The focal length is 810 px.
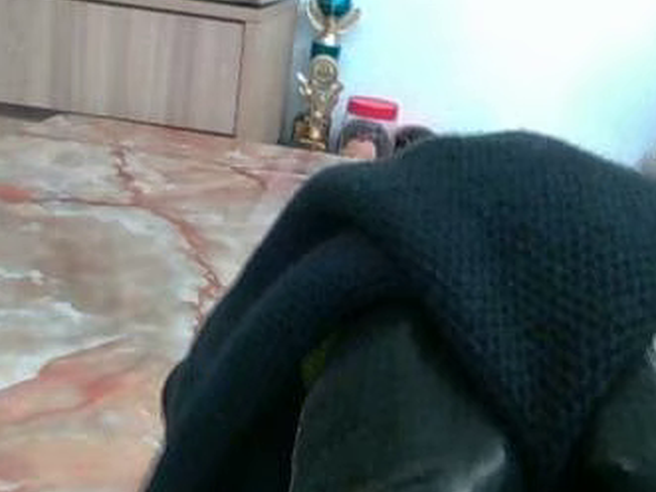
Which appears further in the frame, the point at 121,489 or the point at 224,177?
the point at 224,177

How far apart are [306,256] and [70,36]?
105.0 cm

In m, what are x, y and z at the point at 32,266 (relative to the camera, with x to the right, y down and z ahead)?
(-0.197, 0.014, 0.546)

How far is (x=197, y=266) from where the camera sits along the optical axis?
1.930 feet

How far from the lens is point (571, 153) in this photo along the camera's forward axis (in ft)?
0.22

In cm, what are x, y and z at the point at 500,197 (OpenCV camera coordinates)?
(1.4, -0.4, 6.4)

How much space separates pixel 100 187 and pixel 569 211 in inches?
28.80

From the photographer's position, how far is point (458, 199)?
2.56 inches

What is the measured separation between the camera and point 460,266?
2.42 inches

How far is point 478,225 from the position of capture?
6.3 centimetres

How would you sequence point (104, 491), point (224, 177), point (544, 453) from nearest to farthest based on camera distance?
point (544, 453) → point (104, 491) → point (224, 177)

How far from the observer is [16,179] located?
0.74 m

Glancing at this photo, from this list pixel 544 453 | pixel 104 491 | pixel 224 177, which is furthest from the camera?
pixel 224 177

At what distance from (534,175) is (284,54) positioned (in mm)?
1359

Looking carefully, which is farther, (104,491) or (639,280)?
(104,491)

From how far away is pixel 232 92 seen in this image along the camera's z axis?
1.05 metres

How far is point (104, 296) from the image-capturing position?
51.6 cm

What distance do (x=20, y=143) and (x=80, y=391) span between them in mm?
535

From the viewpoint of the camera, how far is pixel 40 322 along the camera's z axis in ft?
1.53

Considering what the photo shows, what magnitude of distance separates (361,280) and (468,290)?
0.035ft

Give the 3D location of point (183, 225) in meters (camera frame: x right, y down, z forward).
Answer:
(-0.120, -0.018, 0.676)

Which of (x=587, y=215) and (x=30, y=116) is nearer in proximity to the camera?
(x=587, y=215)

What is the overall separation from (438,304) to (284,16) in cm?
128.5
